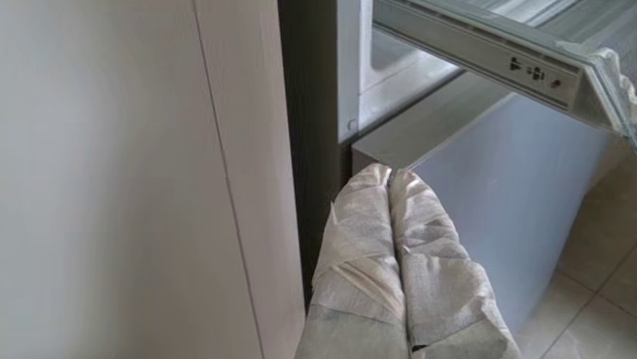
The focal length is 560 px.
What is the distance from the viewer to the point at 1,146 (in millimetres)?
318

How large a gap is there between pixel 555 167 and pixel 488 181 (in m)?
0.230

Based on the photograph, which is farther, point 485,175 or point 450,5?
point 485,175

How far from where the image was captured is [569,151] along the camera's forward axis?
32.96 inches

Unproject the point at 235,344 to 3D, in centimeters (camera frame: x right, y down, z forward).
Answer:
(-8.7, 17.4, 59.4)

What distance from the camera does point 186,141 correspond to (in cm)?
41.3

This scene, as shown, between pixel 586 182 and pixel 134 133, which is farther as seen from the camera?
pixel 586 182

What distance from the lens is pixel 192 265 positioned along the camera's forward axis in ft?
1.582

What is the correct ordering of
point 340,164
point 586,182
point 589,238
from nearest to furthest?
point 340,164, point 586,182, point 589,238

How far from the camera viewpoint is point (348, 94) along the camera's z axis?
19.42 inches

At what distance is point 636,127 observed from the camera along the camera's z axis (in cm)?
39.7

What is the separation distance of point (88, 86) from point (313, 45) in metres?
0.186

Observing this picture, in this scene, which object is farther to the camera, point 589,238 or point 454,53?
point 589,238

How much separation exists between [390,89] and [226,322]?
27.8 cm

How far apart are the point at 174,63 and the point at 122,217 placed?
11.4 centimetres

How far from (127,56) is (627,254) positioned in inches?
57.10

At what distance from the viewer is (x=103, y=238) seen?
0.399 meters

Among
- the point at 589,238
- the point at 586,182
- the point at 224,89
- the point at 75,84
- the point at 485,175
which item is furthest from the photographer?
the point at 589,238

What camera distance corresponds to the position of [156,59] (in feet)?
1.194

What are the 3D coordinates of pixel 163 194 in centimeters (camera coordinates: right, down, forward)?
(-11.4, 1.1, 42.2)

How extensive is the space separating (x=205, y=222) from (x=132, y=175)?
9.0 centimetres

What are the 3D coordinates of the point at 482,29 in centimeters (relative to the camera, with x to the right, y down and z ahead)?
(12.6, -11.5, 44.1)

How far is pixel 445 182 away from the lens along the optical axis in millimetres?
553
